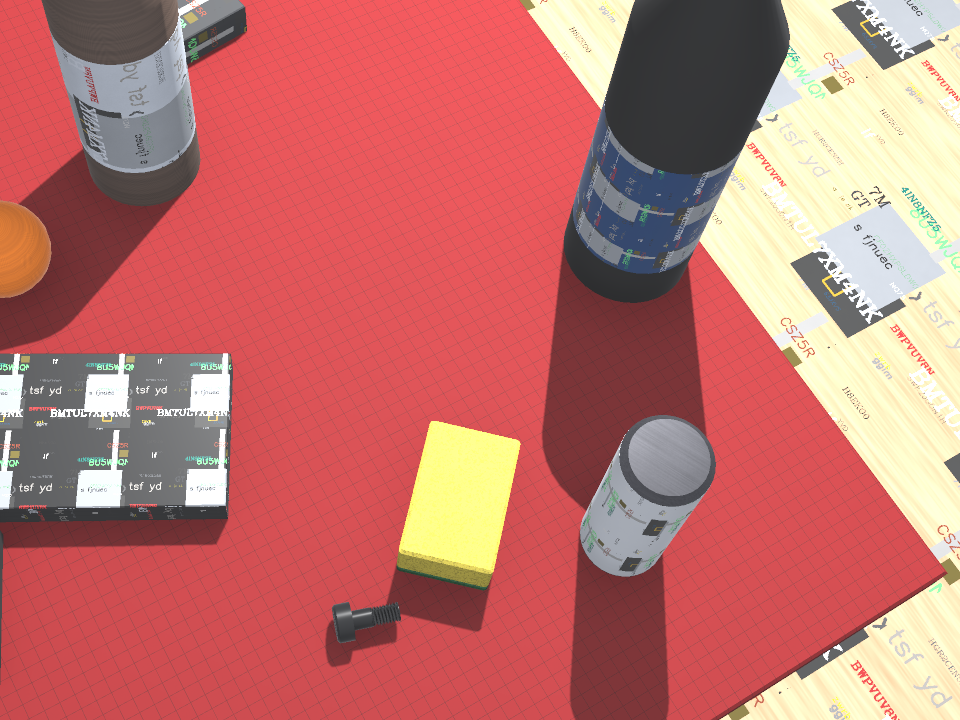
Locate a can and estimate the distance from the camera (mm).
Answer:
[647, 494], 705 mm

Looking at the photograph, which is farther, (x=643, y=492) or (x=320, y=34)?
(x=320, y=34)

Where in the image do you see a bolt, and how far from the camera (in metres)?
[361,619], 0.776 metres

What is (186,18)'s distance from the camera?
94.5 centimetres

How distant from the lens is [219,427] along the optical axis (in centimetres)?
81.2

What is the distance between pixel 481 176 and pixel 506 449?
22.8 cm

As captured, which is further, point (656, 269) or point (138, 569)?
point (656, 269)

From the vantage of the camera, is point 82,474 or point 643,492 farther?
point 82,474

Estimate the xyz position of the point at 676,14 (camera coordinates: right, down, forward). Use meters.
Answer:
(0.102, -0.180, 0.690)

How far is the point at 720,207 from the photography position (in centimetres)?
169.2

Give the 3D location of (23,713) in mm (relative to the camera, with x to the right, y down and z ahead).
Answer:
(-258, 200, 749)

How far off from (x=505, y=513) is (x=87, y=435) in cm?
25.7

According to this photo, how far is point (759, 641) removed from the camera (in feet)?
2.66

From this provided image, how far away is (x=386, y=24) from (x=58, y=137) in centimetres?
25.4

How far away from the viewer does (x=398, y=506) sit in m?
0.83

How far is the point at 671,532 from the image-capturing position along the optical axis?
2.467 feet

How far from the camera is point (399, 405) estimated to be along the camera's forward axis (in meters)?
0.86

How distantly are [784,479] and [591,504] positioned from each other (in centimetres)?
14.8

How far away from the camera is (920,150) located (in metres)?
1.77
